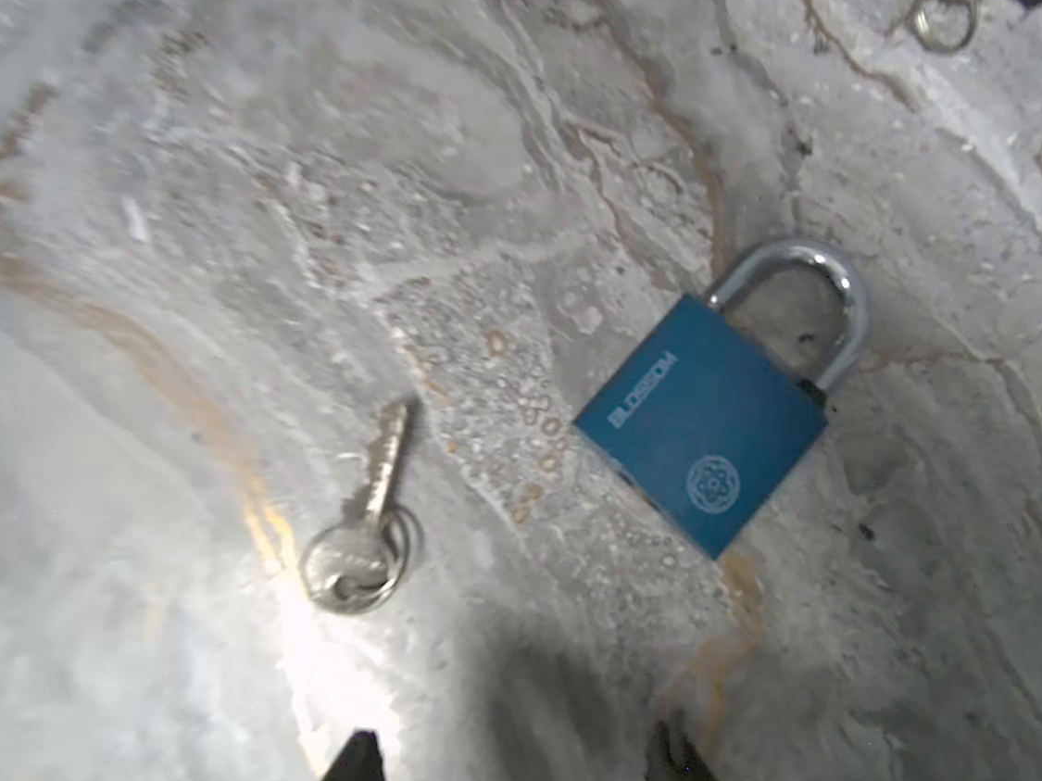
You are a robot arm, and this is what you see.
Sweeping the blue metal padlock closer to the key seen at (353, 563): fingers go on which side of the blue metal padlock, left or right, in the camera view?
Right
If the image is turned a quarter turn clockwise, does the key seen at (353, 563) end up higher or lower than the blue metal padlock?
Higher
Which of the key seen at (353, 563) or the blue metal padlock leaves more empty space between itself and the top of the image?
The key
